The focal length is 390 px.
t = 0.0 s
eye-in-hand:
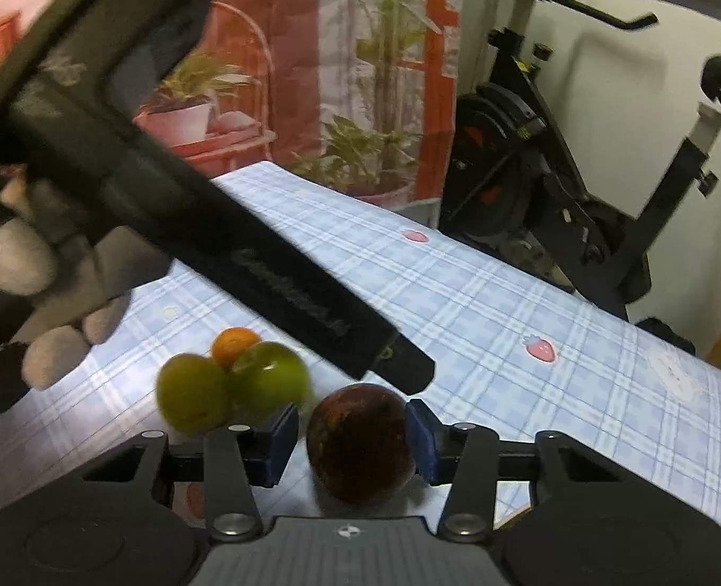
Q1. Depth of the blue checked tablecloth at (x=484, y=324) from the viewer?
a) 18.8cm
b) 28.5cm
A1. b

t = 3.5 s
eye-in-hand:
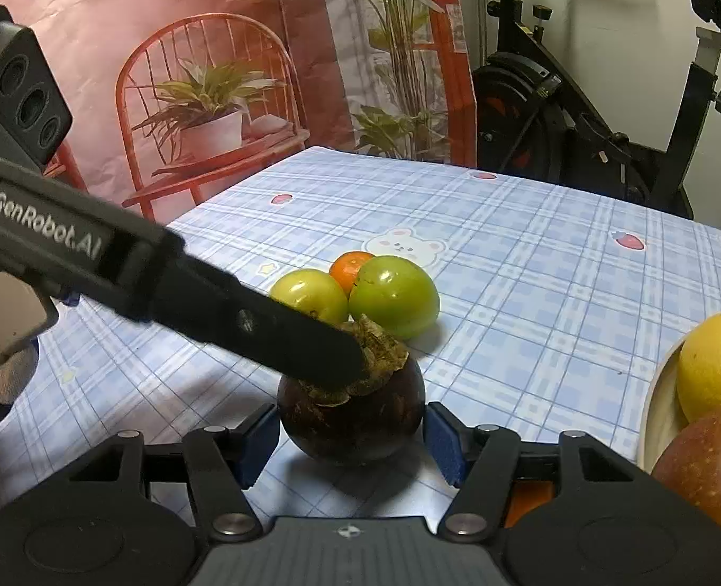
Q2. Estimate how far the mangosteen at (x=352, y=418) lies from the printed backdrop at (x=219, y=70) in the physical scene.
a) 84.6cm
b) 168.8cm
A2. a

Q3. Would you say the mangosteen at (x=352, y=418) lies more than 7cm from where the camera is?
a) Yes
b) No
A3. a

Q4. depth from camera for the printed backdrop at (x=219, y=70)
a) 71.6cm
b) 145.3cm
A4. a

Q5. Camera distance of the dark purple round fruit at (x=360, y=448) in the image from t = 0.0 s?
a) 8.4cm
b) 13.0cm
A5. b

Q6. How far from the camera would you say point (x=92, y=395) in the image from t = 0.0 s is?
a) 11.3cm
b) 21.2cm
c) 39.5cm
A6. b

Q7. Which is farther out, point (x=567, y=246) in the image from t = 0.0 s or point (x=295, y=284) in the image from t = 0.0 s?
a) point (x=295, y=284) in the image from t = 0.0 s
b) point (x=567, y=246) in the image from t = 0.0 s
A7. b

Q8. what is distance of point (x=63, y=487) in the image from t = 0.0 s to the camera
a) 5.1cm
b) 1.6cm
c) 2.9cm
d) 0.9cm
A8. a

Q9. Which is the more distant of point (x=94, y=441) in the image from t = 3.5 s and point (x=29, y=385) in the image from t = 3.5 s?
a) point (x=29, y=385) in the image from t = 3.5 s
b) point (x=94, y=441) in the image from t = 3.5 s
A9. a

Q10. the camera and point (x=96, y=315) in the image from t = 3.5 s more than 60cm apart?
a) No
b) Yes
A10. a

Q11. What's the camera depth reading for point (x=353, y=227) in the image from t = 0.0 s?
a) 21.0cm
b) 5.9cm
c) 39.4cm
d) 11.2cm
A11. c

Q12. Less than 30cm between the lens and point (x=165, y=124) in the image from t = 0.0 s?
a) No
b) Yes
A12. a

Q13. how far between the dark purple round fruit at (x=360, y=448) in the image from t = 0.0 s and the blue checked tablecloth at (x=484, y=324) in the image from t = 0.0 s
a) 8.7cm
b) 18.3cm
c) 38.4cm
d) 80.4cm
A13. b

